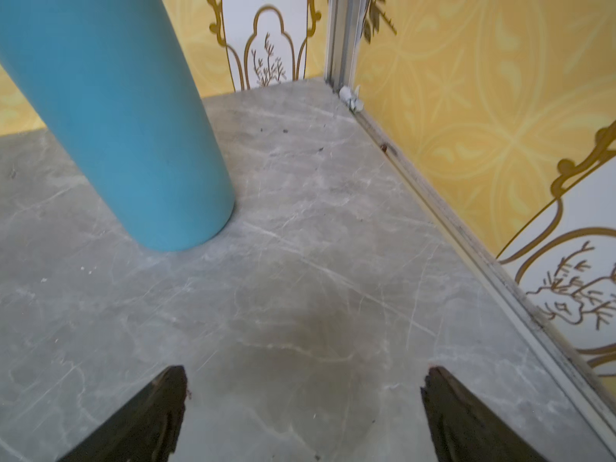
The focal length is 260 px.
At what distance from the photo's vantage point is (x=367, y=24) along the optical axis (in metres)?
0.396

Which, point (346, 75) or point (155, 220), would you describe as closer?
point (155, 220)

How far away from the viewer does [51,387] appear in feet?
0.557

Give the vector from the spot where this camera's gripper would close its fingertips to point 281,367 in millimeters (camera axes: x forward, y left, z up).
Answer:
(92, 16, -41)

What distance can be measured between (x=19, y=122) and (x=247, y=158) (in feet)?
1.095

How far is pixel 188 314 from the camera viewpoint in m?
0.203

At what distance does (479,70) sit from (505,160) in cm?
8.9

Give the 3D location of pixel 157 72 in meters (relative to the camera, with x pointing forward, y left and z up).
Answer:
(0.143, 0.085, 0.083)

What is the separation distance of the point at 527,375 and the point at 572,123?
0.184 m

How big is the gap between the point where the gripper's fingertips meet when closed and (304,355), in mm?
103

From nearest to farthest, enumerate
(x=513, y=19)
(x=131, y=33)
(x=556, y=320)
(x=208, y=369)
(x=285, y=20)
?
(x=131, y=33), (x=208, y=369), (x=513, y=19), (x=556, y=320), (x=285, y=20)

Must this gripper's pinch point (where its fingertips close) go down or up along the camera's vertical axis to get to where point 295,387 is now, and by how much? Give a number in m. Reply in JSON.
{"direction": "down", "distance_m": 0.050}

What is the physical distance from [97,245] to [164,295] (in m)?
0.088

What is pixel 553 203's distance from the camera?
0.241m

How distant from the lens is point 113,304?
204 mm

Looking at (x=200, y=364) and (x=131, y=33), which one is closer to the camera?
(x=131, y=33)

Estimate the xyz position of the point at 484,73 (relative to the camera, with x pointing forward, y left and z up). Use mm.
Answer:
(266, -174, 146)

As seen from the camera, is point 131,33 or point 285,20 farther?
point 285,20

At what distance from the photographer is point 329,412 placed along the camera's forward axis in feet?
0.567

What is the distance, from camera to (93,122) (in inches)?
5.50

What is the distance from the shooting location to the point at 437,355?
7.77 inches

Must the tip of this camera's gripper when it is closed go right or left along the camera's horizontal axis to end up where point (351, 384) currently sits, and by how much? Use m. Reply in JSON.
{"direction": "right", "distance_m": 0.033}

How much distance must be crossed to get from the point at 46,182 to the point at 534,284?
0.530 m

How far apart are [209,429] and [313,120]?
1.095ft

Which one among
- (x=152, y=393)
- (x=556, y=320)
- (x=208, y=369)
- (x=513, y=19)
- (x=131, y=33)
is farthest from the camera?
(x=556, y=320)

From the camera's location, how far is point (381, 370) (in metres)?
0.189

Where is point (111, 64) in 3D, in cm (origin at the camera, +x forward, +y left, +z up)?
(12.6, 9.9, 7.8)
